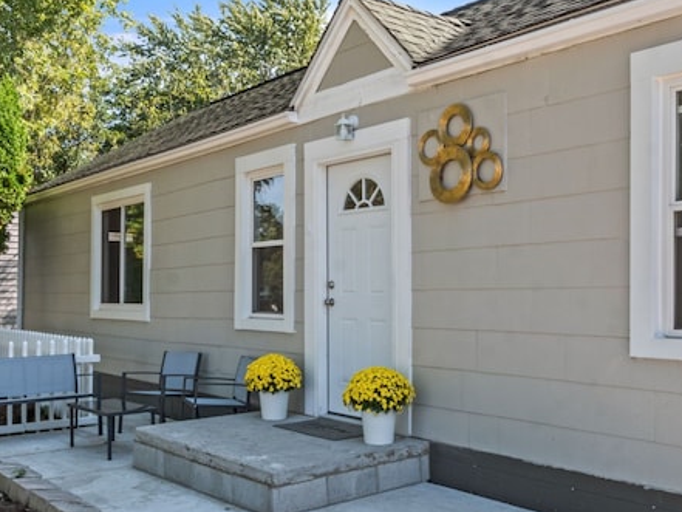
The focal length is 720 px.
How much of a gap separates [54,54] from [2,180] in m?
4.64

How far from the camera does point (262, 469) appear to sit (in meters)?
4.53

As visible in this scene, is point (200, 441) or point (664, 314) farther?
point (200, 441)

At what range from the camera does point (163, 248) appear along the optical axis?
27.8 feet

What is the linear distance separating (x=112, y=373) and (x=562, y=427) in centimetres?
654

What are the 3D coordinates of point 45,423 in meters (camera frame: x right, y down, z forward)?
(-2.98, 1.69, 7.30)

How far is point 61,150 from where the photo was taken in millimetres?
23615

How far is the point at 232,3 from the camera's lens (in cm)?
2755

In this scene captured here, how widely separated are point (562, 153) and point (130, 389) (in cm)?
638

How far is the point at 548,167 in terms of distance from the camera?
15.0ft

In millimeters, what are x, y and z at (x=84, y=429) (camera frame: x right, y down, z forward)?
(-2659, 1797, 7499)

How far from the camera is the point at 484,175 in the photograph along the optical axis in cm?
494

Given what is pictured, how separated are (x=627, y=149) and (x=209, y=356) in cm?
488

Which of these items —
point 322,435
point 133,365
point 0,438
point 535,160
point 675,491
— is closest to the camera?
point 675,491

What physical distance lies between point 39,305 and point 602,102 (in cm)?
976

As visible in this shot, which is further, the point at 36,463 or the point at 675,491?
the point at 36,463

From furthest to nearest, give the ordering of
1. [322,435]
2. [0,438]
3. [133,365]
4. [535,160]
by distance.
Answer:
[133,365], [0,438], [322,435], [535,160]

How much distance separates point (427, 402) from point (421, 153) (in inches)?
72.3

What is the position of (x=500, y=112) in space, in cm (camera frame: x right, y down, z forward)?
(107, -96, 489)

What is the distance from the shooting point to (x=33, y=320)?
1184cm

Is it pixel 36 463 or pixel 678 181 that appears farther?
pixel 36 463

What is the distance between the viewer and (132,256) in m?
9.28

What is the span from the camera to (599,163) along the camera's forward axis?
4305 mm
